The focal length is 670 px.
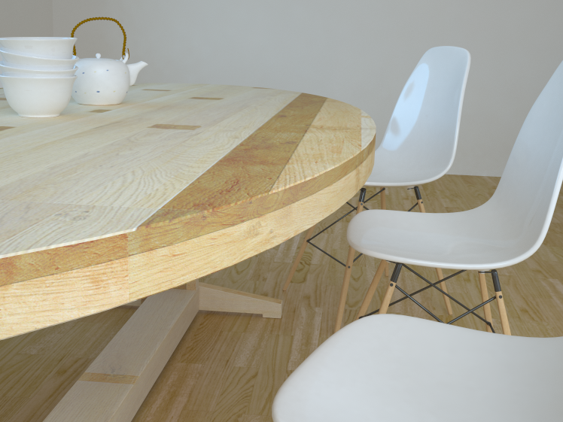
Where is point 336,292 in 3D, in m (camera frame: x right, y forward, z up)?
(0.20, 2.46, -0.30)

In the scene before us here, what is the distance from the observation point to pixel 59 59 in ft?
4.25

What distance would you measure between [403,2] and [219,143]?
376 cm

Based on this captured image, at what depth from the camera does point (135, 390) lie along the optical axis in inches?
63.7

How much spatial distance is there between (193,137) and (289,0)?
368cm

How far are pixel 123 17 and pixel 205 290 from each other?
3123 mm

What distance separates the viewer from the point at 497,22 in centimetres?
444

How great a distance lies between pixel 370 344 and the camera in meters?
0.98

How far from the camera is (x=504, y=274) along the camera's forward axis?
8.82ft

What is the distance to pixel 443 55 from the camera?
2.28 m

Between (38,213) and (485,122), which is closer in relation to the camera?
(38,213)

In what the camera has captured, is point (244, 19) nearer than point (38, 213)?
No

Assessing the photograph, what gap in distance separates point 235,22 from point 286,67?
478 mm

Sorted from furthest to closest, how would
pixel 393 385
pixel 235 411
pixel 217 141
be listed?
pixel 235 411, pixel 217 141, pixel 393 385

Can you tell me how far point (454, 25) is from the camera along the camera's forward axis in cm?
447

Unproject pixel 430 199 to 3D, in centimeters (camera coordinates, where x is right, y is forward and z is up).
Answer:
(89, 394, 7)

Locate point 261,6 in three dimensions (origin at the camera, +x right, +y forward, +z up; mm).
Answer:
(-142, 4594, 1437)

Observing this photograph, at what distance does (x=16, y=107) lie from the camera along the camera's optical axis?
1.33 m

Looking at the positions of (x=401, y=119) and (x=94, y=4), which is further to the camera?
(x=94, y=4)

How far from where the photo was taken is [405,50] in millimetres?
4554

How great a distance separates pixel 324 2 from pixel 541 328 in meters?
3.04

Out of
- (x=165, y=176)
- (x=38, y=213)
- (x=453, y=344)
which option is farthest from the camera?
(x=453, y=344)

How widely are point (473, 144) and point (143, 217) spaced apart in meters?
4.32
